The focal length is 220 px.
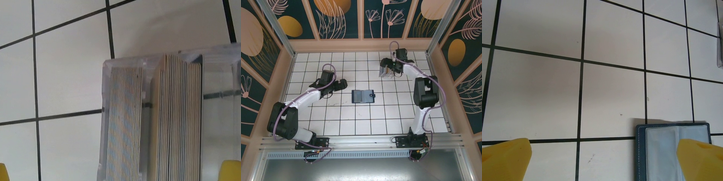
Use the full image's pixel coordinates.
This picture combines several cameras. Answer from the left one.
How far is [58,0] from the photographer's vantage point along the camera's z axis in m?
0.242

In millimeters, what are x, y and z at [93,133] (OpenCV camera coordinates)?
(-26, 41, 205)

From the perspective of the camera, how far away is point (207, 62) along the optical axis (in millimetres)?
171

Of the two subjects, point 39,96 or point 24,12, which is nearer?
point 39,96

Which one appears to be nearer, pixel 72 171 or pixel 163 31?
pixel 163 31

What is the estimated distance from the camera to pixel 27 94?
0.806 feet

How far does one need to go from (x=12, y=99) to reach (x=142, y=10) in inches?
7.19

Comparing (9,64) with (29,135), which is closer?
(29,135)

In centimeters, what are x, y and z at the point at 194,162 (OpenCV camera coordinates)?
(4.0, 3.9, 11.8)

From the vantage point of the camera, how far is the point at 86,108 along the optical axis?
211 mm

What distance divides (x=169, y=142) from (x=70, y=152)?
0.406 feet

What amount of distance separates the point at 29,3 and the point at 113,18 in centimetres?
12.3

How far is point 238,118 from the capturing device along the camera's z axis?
159 mm

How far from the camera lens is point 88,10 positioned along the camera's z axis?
0.223m

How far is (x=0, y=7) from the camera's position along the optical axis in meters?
0.283

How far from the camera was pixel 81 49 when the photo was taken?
0.221 metres

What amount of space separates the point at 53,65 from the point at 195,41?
14.6 centimetres
